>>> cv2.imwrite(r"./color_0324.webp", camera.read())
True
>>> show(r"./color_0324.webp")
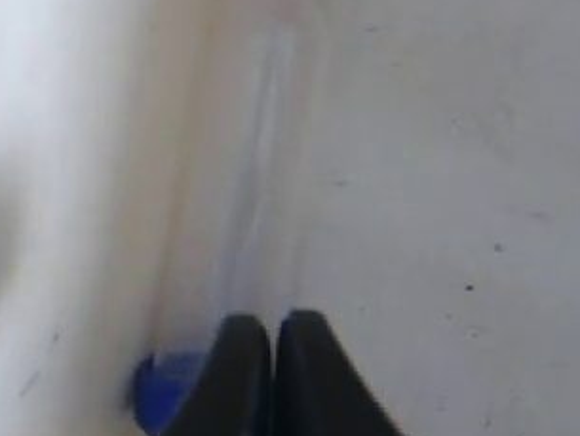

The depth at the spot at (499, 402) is nine inches.
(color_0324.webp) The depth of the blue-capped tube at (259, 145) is nine inches.
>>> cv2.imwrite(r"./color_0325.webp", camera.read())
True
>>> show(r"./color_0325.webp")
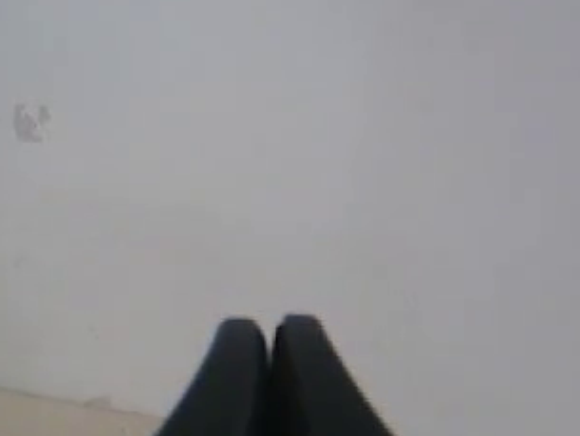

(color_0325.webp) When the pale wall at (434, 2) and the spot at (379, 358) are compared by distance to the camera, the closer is the pale wall at (434, 2).
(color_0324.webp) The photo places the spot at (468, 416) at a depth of nine inches.
